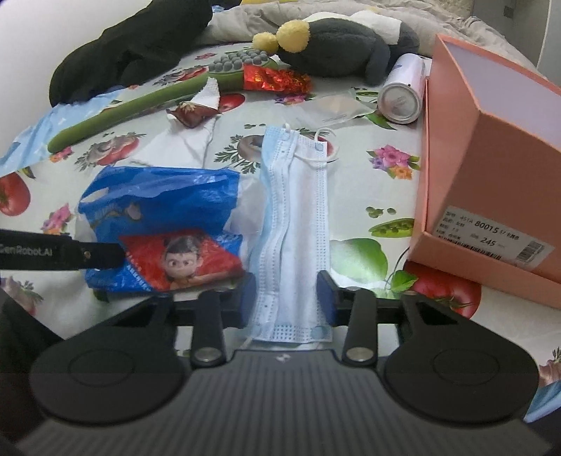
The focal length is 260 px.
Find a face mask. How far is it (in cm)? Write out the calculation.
Pixel: (298, 224)
Edge pixels: (259, 236), (329, 234)
Apparent size = sqrt((329 - 259)**2 + (236 - 234)**2) = 70 px
Physical size ~ 4.9 cm
Depth = focal length * physical size / apparent size = 260 * 4.9 / 70 = 18.2 cm
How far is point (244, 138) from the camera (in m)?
0.288
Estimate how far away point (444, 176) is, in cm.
13.8
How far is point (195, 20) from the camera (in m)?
0.514
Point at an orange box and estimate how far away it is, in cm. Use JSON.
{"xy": [491, 158], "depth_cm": 9.5}
